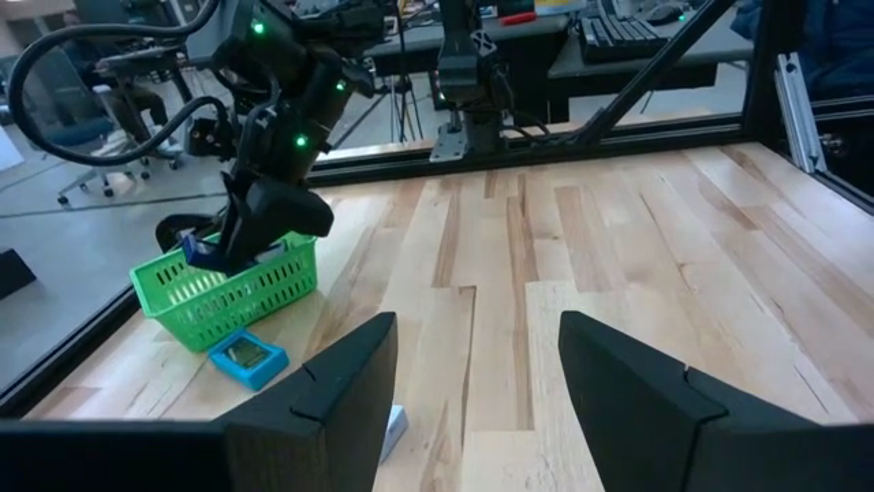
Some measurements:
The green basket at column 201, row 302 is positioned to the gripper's left.
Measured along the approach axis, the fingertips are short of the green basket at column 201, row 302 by 23 cm.
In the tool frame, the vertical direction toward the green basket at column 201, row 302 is down.
